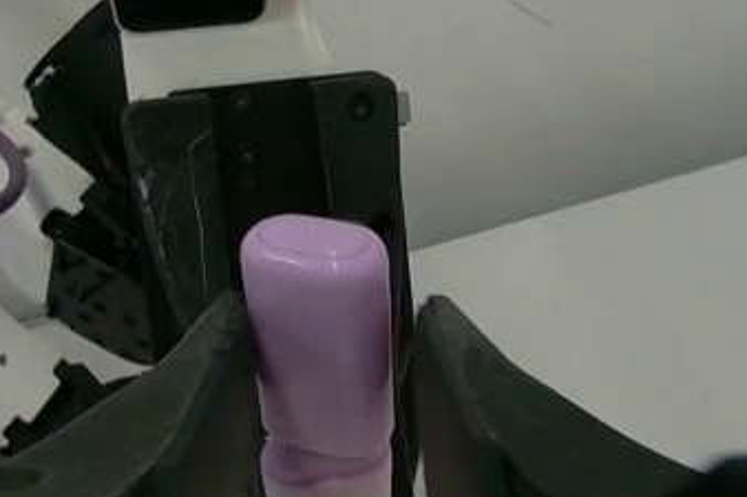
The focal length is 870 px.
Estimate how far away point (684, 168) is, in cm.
88.1
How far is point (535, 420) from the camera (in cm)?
9.1
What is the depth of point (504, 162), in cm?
87.2
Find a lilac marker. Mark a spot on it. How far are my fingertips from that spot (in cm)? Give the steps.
Where the fingertips would meet: at (335, 318), depth ~ 14.9 cm
Lilac marker: at (314, 272), depth ~ 13.3 cm
Ahead = object depth - fingertip depth = 13.3 - 14.9 = -1.6 cm
Right of the fingertips ~ -0.3 cm
Down from the fingertips ~ -0.9 cm
Straight-line distance = sqrt(ahead**2 + right**2 + down**2) = sqrt((-1.6)**2 + (-0.3)**2 + (-0.9)**2) = 1.9 cm
